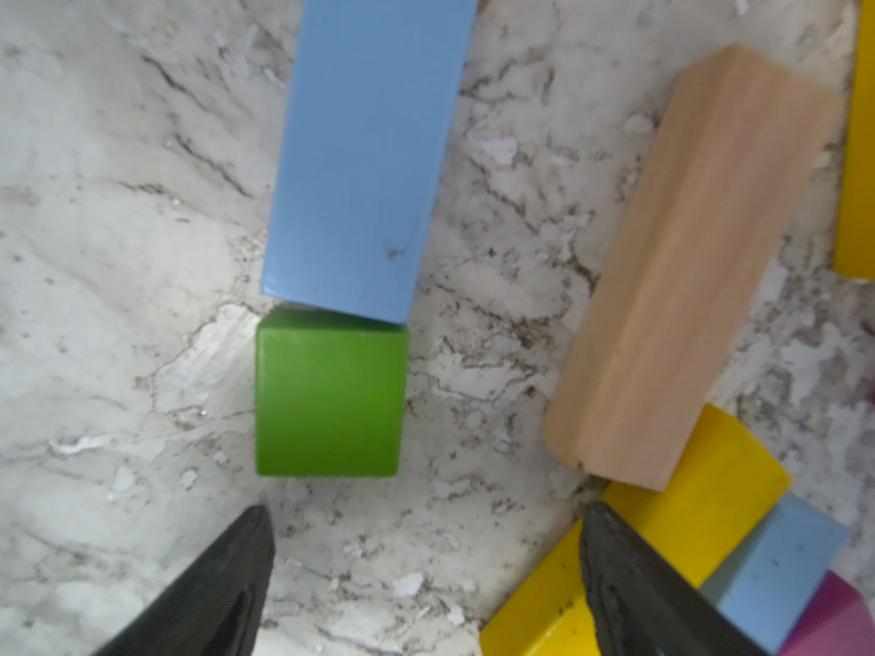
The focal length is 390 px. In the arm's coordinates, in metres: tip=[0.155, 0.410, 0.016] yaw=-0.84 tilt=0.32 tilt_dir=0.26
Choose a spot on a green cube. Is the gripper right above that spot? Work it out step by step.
Green cube: at (329, 393)
Spot straight below the gripper: (414, 507)
Gap right in the image ≈ -0.019 m
Gap up in the image ≈ 0.037 m
Image right, in the arm's axes = (cos(yaw), sin(yaw)) = (cos(-0.84), sin(-0.84)) = (0.667, -0.745)
Image up, in the arm's axes = (-sin(yaw), cos(yaw)) = (0.745, 0.667)
Move = gap right · image right + gap up · image up = -0.019 · (0.667, -0.745) + 0.037 · (0.745, 0.667) = (0.015, 0.039) m
Target = tip + move = (0.155, 0.410) + (0.015, 0.039) = (0.170, 0.449) m
Length of the move = √(0.015² + 0.039²) = 0.042 m
Lined up (within 0.02 m)? 0.042 ≥ 0.02, so no
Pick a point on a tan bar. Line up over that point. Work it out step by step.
Tan bar: at (691, 266)
Spot straight below the gripper: (414, 507)
Gap right in the image ≈ 0.058 m
Gap up in the image ≈ 0.061 m
Image right, in the arm's axes = (cos(yaw), sin(yaw)) = (cos(-0.84), sin(-0.84)) = (0.667, -0.745)
Image up, in the arm's axes = (-sin(yaw), cos(yaw)) = (0.745, 0.667)
Move = gap right · image right + gap up · image up = 0.058 · (0.667, -0.745) + 0.061 · (0.745, 0.667) = (0.084, -0.003) m
Target = tip + move = (0.155, 0.410) + (0.084, -0.003) = (0.239, 0.407) m
Length of the move = √(0.084² + (-0.003)²) = 0.084 m
Lined up already (within 0.02 m)? 0.084 ≥ 0.02, so no
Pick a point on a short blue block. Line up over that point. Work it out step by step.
Short blue block: at (781, 558)
Spot straight below the gripper: (414, 507)
Gap right in the image ≈ 0.100 m
Gap up in the image ≈ -0.014 m
Image right, in the arm's axes = (cos(yaw), sin(yaw)) = (cos(-0.84), sin(-0.84)) = (0.667, -0.745)
Image up, in the arm's axes = (-sin(yaw), cos(yaw)) = (0.745, 0.667)
Move = gap right · image right + gap up · image up = 0.100 · (0.667, -0.745) + (-0.014) · (0.745, 0.667) = (0.056, -0.084) m
Target = tip + move = (0.155, 0.410) + (0.056, -0.084) = (0.211, 0.326) m
Length of the move = √(0.056² + (-0.084)²) = 0.101 m
Lined up already (within 0.02 m)? 0.101 ≥ 0.02, so no
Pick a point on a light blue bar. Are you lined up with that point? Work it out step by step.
Light blue bar: at (371, 141)
Spot straight below the gripper: (414, 507)
Gap right in the image ≈ -0.010 m
Gap up in the image ≈ 0.082 m
Image right, in the arm's axes = (cos(yaw), sin(yaw)) = (cos(-0.84), sin(-0.84)) = (0.667, -0.745)
Image up, in the arm's axes = (-sin(yaw), cos(yaw)) = (0.745, 0.667)
Move = gap right · image right + gap up · image up = -0.010 · (0.667, -0.745) + 0.082 · (0.745, 0.667) = (0.054, 0.062) m
Target = tip + move = (0.155, 0.410) + (0.054, 0.062) = (0.209, 0.472) m
Length of the move = √(0.054² + 0.062²) = 0.082 m
Lined up (within 0.02 m)? 0.082 ≥ 0.02, so no
